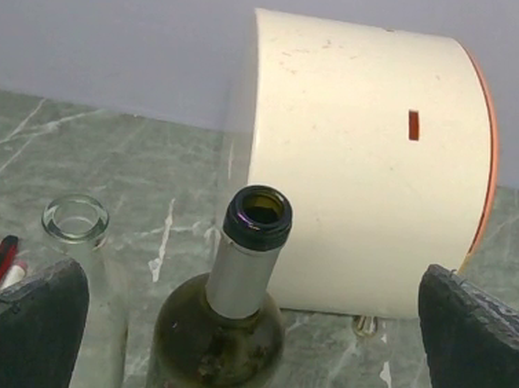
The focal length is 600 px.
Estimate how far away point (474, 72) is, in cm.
43.7
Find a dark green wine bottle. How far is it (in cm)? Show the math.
Location: (218, 344)
Edges: (156, 325), (281, 347)
Span in pixels = √((281 − 156)² + (347 − 325)²) = 127 px
Physical span ≈ 6.9 cm
Depth = focal length × physical span / span in pixels = 600 × 6.9 / 127 = 32.6 cm
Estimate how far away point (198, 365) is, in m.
0.31
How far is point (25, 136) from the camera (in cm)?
63.5
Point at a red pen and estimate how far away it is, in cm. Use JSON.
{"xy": [7, 249], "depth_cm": 53.2}
